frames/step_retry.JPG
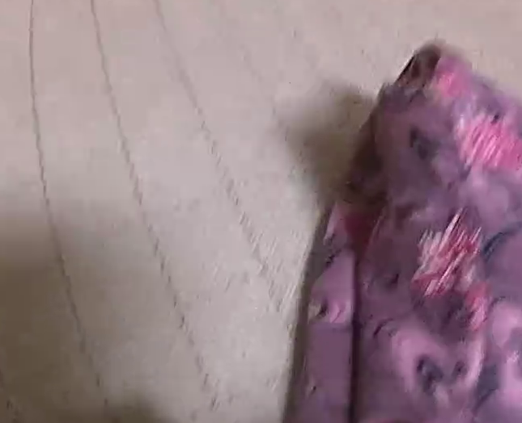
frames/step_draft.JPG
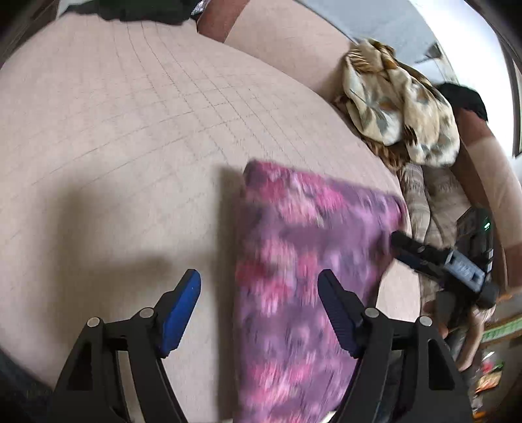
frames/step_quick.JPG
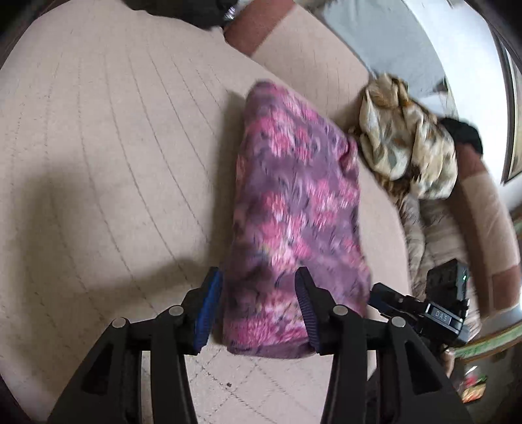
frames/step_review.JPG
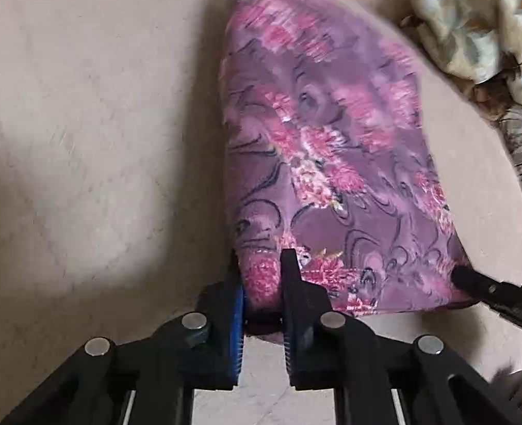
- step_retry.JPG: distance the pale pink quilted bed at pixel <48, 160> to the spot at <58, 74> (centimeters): 5.3
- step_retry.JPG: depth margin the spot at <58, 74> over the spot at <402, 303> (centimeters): 6.7
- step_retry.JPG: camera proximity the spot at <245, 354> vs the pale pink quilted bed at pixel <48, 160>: spot at <245, 354>
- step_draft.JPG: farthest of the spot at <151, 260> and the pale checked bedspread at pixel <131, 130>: pale checked bedspread at pixel <131, 130>
